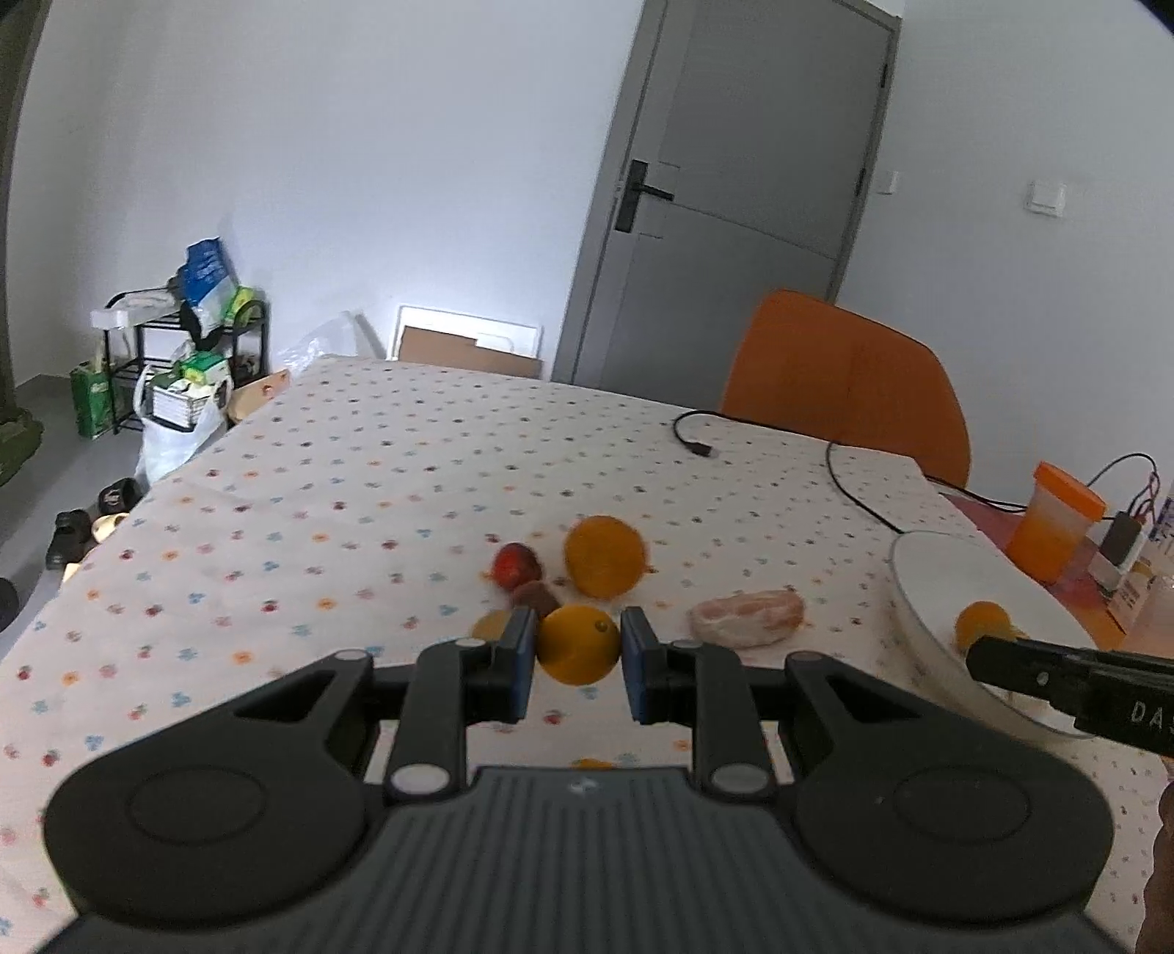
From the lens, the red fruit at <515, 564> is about 249 mm away.
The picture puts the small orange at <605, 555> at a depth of 258 mm.
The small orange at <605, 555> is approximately 40 mm in width.
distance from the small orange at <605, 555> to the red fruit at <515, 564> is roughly 43 mm
